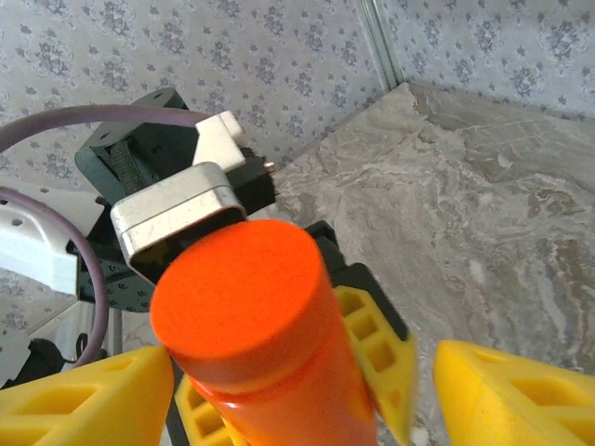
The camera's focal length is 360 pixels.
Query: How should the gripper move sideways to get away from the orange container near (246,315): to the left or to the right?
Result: right
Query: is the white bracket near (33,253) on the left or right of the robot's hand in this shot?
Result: left
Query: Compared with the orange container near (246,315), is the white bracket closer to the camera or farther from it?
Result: farther
